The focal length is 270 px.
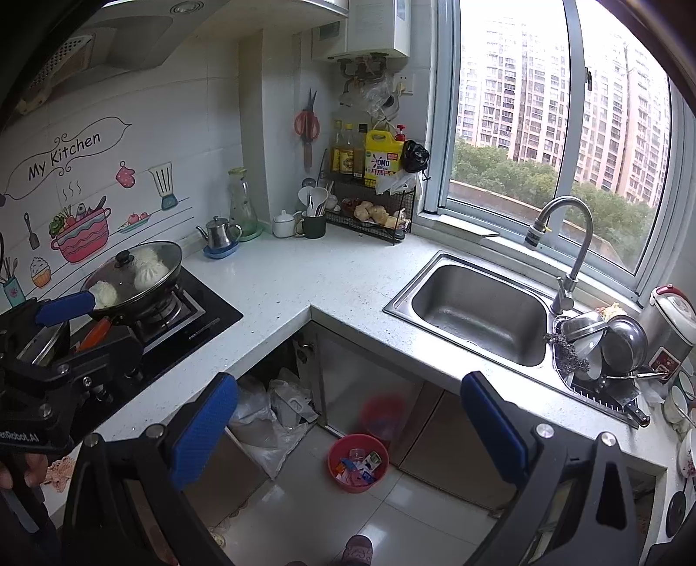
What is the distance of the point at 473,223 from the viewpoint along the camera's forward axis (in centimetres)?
94.1

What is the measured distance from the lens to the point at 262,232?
0.999 meters

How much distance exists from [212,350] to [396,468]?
95.7 cm

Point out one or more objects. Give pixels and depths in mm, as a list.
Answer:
- rectangular steel sink [473, 311]: 901 mm
- L-shaped speckled white bench [313, 279]: 750 mm

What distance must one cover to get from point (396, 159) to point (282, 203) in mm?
468

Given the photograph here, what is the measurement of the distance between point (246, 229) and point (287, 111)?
478 mm

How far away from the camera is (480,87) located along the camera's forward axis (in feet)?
2.167

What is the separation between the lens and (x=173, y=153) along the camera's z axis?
0.642 m

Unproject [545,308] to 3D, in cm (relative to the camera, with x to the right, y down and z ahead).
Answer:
(62.0, 3.4, 67.4)

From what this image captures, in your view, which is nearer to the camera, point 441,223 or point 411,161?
point 411,161

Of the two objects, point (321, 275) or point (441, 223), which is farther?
point (441, 223)

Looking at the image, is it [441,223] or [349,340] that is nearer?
[349,340]

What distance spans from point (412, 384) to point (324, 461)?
71.4cm

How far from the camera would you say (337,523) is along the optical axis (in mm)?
783

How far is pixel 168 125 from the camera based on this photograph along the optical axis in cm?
57.3

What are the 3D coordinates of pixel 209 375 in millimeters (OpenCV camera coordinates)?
(-283, 158, 464)

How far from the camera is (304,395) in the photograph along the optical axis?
3.268 feet

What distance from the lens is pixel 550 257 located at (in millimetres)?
793
